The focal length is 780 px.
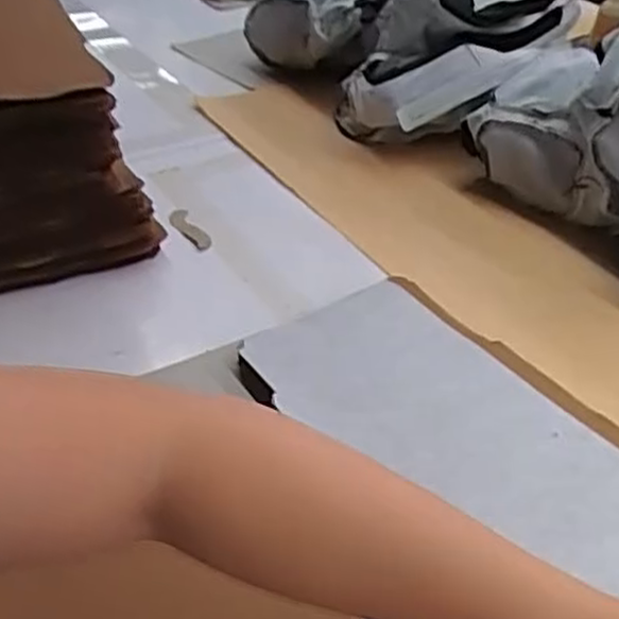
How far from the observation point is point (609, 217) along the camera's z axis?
0.74 meters

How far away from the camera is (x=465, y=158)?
2.816ft

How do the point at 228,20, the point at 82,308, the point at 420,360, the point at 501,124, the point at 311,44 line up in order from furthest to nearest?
the point at 228,20
the point at 311,44
the point at 501,124
the point at 82,308
the point at 420,360

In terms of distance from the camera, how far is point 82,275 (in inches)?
27.37

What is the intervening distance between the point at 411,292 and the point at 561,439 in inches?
7.45

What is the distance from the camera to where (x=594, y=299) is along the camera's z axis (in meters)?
0.69

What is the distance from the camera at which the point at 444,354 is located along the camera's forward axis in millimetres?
604

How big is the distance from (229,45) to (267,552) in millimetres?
874

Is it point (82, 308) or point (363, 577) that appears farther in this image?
point (82, 308)

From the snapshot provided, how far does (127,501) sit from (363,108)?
64.2 centimetres

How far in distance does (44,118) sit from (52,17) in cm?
20.1

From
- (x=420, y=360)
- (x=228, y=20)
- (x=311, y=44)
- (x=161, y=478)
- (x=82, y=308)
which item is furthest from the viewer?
(x=228, y=20)

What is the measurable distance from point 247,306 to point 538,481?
0.30 meters

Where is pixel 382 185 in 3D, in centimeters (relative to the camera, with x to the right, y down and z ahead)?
(7.9, -13.4, 84.8)

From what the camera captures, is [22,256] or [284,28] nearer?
[22,256]

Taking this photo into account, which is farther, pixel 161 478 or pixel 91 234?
pixel 91 234

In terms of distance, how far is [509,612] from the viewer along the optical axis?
329 mm

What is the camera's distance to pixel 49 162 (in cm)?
62.1

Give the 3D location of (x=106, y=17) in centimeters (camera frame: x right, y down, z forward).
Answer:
(-31.4, -45.1, 122.4)

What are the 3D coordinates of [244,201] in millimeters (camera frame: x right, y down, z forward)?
(-67, -111, 810)

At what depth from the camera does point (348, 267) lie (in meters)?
0.71

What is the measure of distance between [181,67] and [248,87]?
0.12 m

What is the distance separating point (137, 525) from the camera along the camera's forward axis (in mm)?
329
